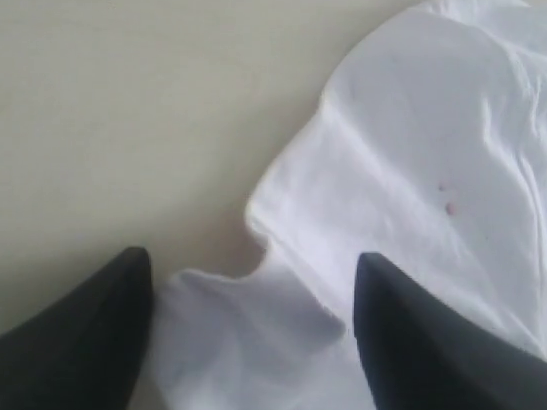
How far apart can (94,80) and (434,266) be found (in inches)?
5.16

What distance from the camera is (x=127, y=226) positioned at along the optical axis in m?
0.128

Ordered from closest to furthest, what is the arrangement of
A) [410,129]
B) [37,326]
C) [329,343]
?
[37,326], [329,343], [410,129]

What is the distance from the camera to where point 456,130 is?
18.2 cm

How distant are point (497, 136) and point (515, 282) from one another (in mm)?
57

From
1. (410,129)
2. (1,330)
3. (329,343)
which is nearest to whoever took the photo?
(1,330)

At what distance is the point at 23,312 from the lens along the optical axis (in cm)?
11.4

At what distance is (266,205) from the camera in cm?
14.7

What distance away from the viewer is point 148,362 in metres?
0.127

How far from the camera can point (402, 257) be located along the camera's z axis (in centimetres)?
17.5

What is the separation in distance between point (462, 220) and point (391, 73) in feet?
0.204

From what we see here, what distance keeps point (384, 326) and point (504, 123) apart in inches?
4.61

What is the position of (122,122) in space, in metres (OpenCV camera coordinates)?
(-0.040, -0.022, 0.129)

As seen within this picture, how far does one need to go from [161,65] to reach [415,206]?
10.1 centimetres

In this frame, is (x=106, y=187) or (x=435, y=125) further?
(x=435, y=125)

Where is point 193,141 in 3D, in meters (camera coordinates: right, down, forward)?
(-0.023, -0.018, 0.140)

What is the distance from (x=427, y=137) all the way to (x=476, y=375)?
0.391 feet

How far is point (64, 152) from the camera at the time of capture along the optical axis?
0.398 feet

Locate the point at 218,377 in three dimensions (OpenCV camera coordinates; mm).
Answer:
(-15, 46, 135)

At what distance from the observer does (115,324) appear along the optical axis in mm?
102

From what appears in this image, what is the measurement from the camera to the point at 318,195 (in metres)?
0.159

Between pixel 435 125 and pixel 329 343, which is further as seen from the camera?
pixel 435 125
